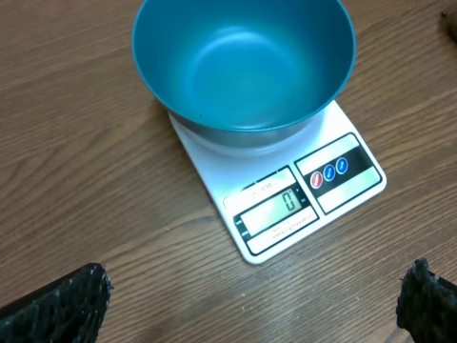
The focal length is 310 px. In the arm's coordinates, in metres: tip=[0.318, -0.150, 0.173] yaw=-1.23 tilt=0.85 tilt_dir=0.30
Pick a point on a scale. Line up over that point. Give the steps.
Scale: at (283, 204)
Where the gripper would land: (246, 294)
Error right in the picture ≈ 0.029 m
Error up in the picture ≈ 0.073 m
Picture right, in the arm's axes = (cos(yaw), sin(yaw)) = (cos(-1.23), sin(-1.23)) = (0.334, -0.942)
Picture up, in the arm's axes = (-sin(yaw), cos(yaw)) = (0.942, 0.334)
Move = error right × picture right + error up × picture up = 0.029 × (0.334, -0.942) + 0.073 × (0.942, 0.334) = (0.078, -0.003) m
New position = tip + move = (0.318, -0.150) + (0.078, -0.003) = (0.396, -0.153) m
Distance to move = √(0.078² + (-0.003)²) = 0.078 m
Lined up before the move (within 0.02 m)? 0.078 ≥ 0.02, so no
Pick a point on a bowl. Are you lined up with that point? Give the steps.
Bowl: at (241, 67)
Where the gripper would land: (246, 294)
Error right in the picture ≈ -0.012 m
Error up in the picture ≈ 0.199 m
Picture right, in the arm's axes = (cos(yaw), sin(yaw)) = (cos(-1.23), sin(-1.23)) = (0.334, -0.942)
Picture up, in the arm's axes = (-sin(yaw), cos(yaw)) = (0.942, 0.334)
Move = error right × picture right + error up × picture up = -0.012 × (0.334, -0.942) + 0.199 × (0.942, 0.334) = (0.183, 0.078) m
New position = tip + move = (0.318, -0.150) + (0.183, 0.078) = (0.501, -0.072) m
Distance to move = √(0.183² + 0.078²) = 0.199 m
Lined up (within 0.02 m)? 0.199 ≥ 0.02, so no
